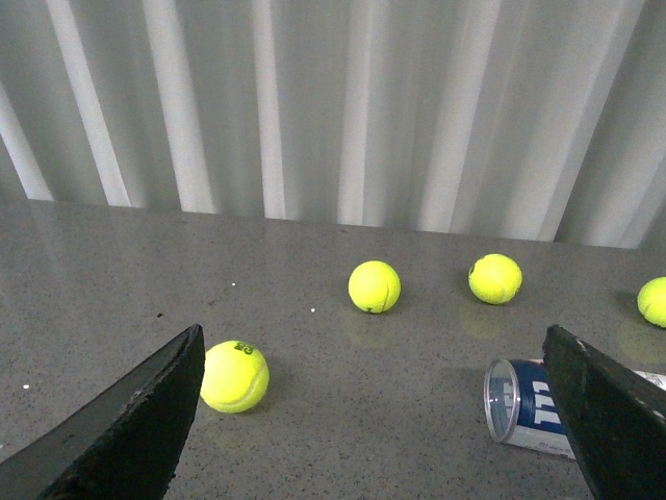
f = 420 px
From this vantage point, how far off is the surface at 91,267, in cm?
60.4 cm
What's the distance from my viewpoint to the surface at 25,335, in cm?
47.8 cm
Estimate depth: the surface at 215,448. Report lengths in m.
0.371 m
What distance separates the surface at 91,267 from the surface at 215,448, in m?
0.375 m
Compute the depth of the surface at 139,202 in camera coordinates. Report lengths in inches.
30.9 in
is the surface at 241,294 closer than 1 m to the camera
yes
